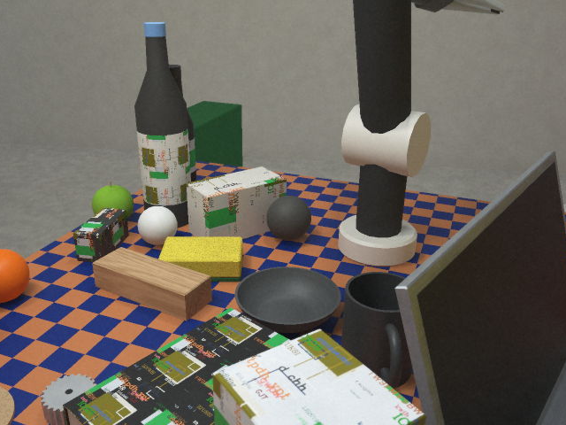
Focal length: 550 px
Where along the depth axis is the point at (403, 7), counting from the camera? About 23.7in.
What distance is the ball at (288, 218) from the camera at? About 30.8in.
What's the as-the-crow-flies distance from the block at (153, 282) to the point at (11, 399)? About 7.5in.
